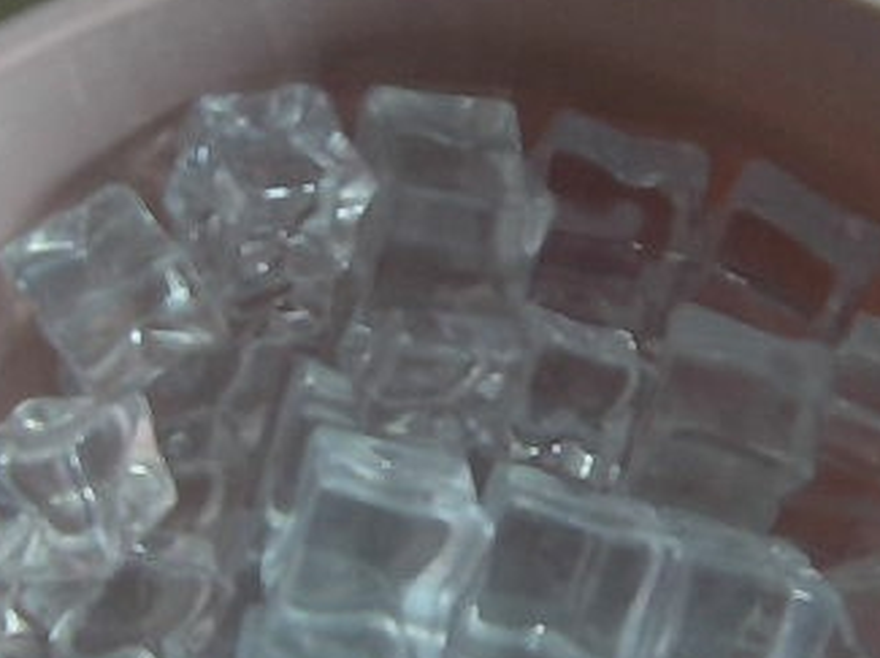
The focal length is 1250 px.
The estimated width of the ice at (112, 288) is 20 mm.
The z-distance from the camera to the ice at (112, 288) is 157 mm.
